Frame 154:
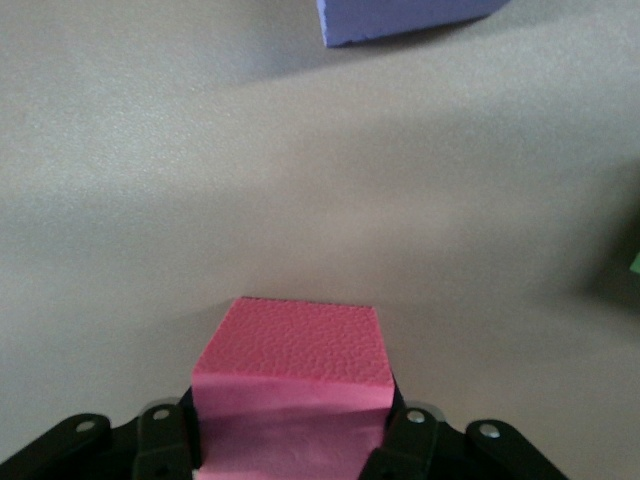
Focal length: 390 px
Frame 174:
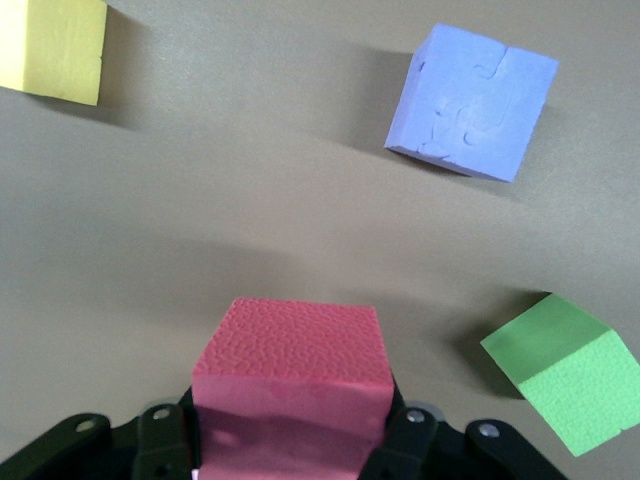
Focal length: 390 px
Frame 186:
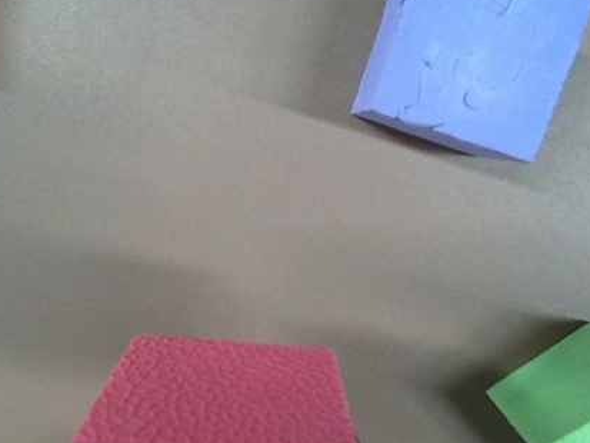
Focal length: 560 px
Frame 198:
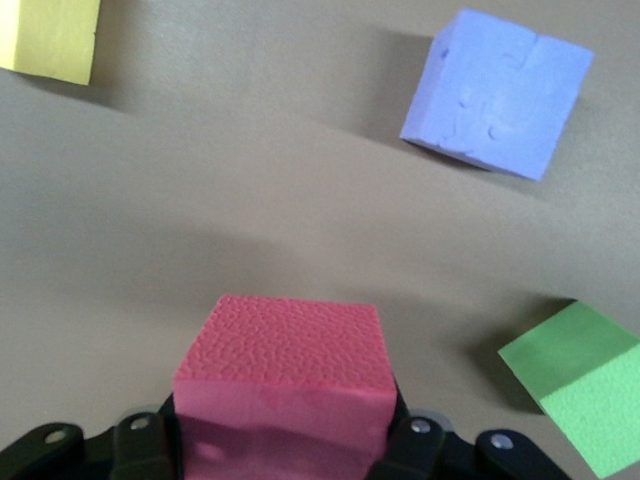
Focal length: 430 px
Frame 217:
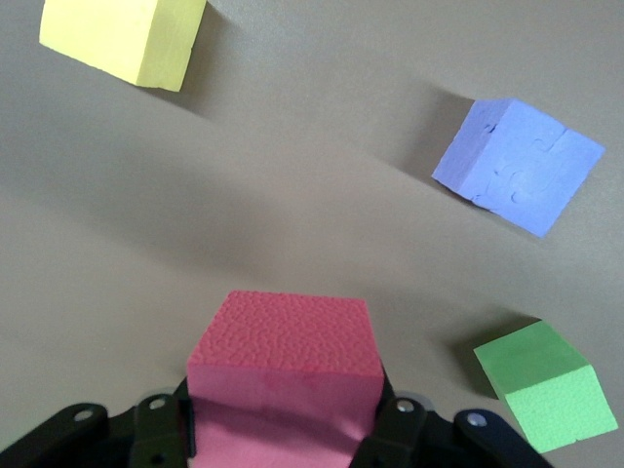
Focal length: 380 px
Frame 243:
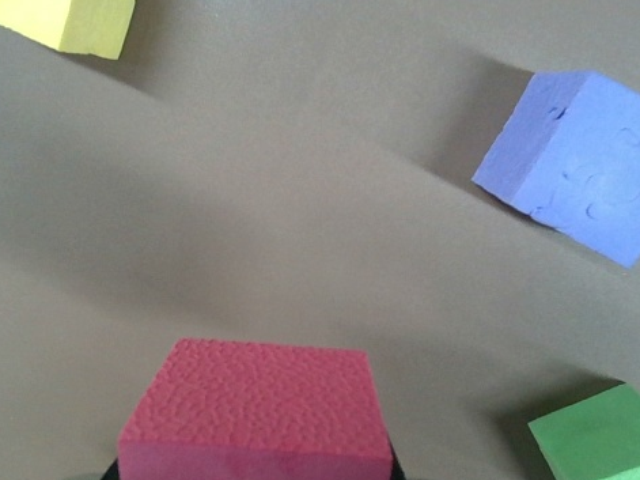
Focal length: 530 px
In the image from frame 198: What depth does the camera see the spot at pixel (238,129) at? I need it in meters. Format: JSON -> {"estimate_m": 0.258}
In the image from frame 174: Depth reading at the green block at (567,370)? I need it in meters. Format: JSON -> {"estimate_m": 0.212}
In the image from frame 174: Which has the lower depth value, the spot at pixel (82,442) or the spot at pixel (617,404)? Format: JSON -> {"estimate": "spot at pixel (82,442)"}
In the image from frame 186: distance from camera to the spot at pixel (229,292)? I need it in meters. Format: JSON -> {"estimate_m": 0.270}
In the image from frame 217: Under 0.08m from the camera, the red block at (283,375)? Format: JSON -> {"estimate": false}
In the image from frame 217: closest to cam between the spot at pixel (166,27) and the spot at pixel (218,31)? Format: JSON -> {"estimate": "spot at pixel (166,27)"}
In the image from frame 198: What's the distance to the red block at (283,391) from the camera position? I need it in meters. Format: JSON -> {"estimate_m": 0.111}
